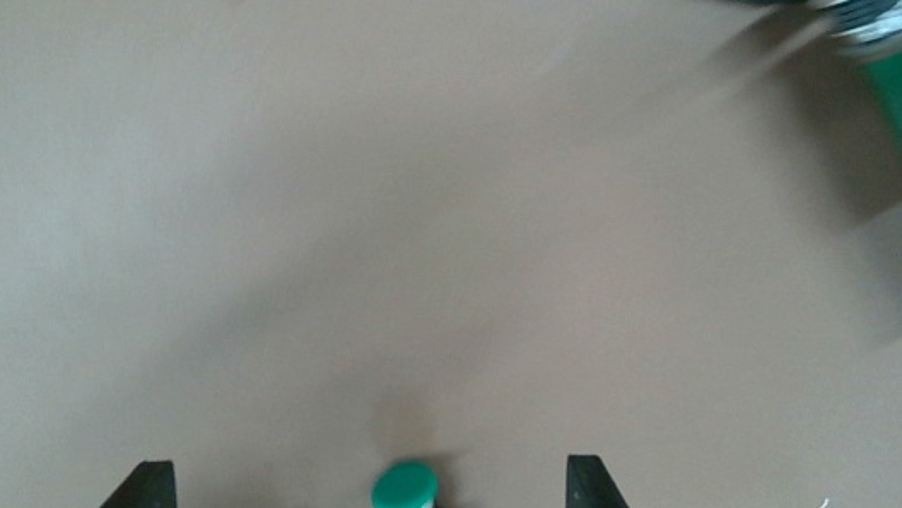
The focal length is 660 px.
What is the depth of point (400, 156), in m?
0.33
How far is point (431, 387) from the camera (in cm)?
37.5
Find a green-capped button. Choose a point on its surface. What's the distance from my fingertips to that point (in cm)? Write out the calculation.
Where the fingertips would meet: at (375, 473), depth ≈ 16.4 cm
Green-capped button: at (405, 488), depth ≈ 37.6 cm
Ahead = object depth - fingertip depth = 37.6 - 16.4 = 21.2 cm
Right of the fingertips ≈ 0.4 cm
Down from the fingertips ≈ 8.9 cm
Distance = √(ahead² + right² + down²) = √(21.2² + 0.4² + 8.9²) = 23.0 cm
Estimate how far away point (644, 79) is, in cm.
31.1
